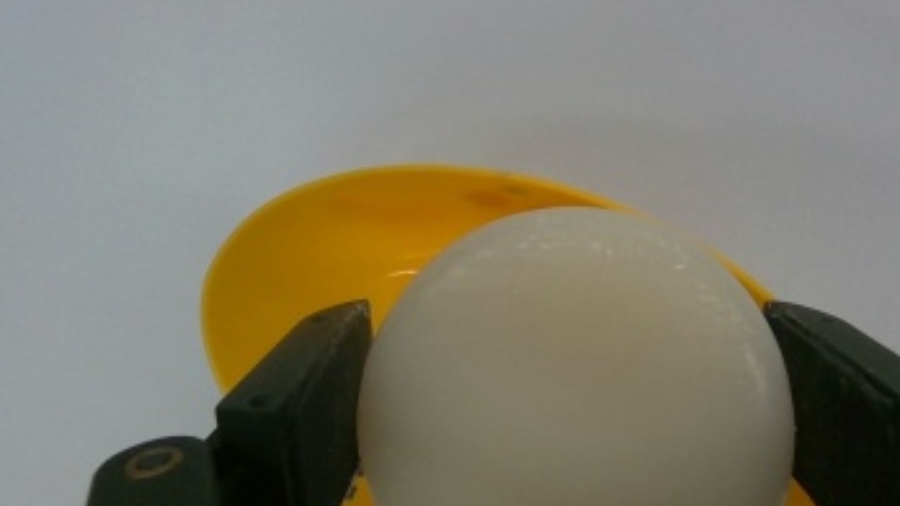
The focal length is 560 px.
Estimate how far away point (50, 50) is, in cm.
17.6
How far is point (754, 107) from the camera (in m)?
0.147
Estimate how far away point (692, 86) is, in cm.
14.9
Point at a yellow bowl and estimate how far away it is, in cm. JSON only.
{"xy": [336, 243], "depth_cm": 12.0}
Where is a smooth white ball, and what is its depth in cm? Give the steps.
Pixel: (576, 416)
Edge pixels: (359, 413), (790, 413)
Span in pixels = 790 - 359 = 431 px
Actual span: about 6.5 cm
Depth = focal length * actual span / span in pixels = 560 * 6.5 / 431 = 8.4 cm
